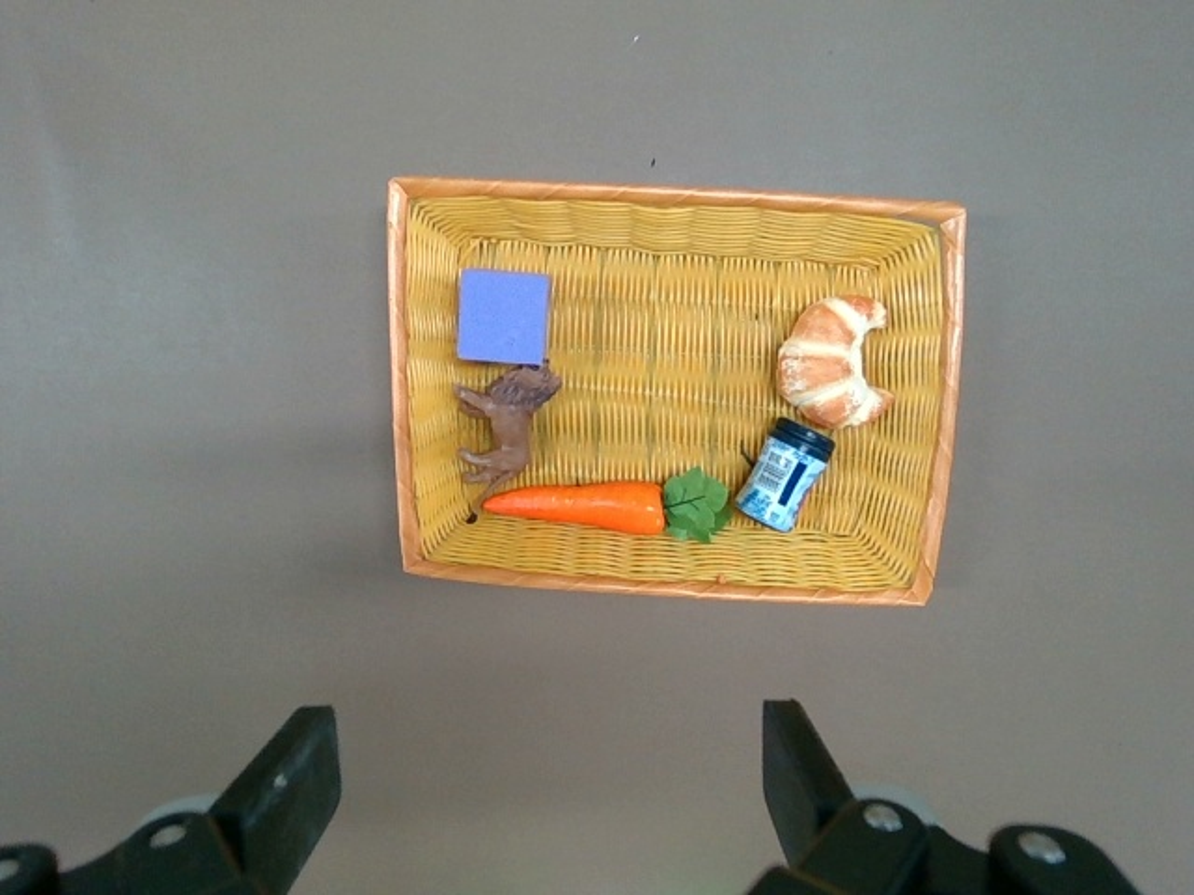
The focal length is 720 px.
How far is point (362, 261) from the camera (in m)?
0.557
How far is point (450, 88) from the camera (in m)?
0.534
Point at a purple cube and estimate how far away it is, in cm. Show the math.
Position in the image: (506, 314)
Endpoints: (499, 362), (505, 271)
Size in pixels = sqrt((505 - 499)**2 + (362 - 271)**2) = 91 px
Actual size ~ 6.2 cm
Distance from the camera = focal length * actual size / size in pixels = 720 * 6.2 / 91 = 49.1 cm
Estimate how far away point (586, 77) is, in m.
0.531
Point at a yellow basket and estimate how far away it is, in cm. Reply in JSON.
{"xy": [672, 204], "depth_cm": 48.0}
